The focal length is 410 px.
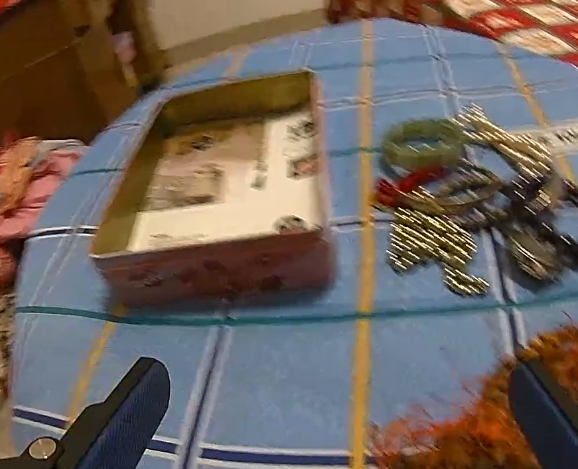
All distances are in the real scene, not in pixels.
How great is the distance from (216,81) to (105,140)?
0.145 m

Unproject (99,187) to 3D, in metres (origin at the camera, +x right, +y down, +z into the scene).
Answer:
(-0.176, -0.043, 0.349)

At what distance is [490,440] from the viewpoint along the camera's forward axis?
129 millimetres

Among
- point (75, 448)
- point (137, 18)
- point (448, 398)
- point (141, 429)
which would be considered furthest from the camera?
point (137, 18)

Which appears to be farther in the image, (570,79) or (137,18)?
(137,18)

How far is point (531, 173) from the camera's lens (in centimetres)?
25.9

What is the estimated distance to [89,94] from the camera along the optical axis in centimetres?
109.0

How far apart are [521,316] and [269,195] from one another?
7.54 inches

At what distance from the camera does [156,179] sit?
344mm

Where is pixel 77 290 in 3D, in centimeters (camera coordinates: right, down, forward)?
(-15.5, 3.9, 26.6)

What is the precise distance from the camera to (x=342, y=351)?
20.1cm

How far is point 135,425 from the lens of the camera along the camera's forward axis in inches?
3.36

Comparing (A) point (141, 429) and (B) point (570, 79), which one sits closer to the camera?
(A) point (141, 429)

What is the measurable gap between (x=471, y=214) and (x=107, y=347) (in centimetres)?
24.7

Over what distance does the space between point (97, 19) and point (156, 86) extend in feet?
3.078

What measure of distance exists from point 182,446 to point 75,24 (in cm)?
119.4

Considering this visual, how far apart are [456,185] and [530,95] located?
15.9 centimetres

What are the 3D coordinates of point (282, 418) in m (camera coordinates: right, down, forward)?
(-0.005, 0.087, 0.180)

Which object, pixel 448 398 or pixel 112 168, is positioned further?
pixel 112 168

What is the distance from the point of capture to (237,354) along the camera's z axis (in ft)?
0.694

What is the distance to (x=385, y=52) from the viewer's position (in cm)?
42.5

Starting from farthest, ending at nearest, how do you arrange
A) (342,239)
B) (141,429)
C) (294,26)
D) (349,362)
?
1. (294,26)
2. (342,239)
3. (349,362)
4. (141,429)

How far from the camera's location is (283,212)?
11.24 inches
